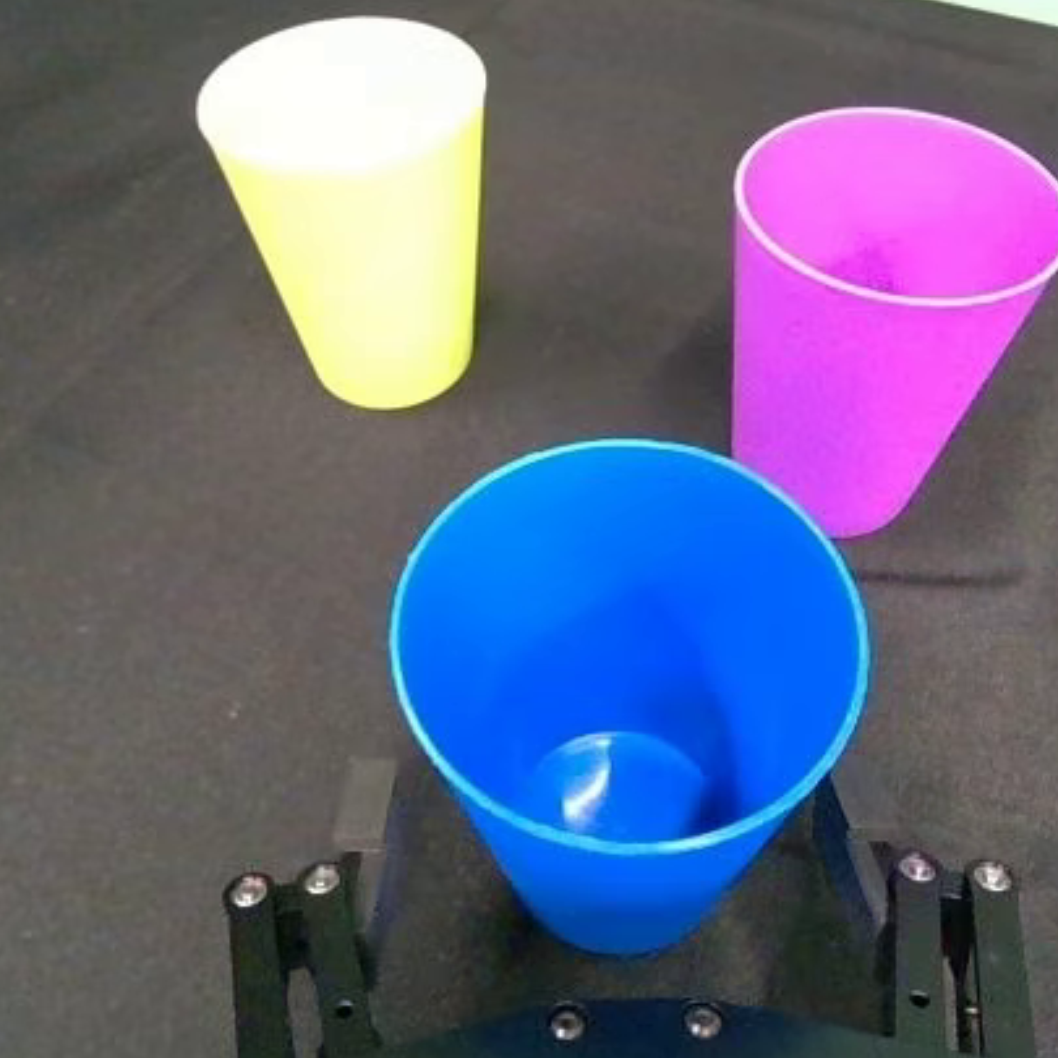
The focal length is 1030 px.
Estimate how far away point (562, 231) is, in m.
0.32
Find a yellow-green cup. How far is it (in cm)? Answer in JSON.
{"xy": [364, 207], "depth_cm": 21.6}
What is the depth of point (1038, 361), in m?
0.28
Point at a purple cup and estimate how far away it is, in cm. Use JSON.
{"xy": [886, 338], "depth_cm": 18.3}
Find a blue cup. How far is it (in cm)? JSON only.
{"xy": [625, 680], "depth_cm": 18.5}
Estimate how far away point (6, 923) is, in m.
0.19
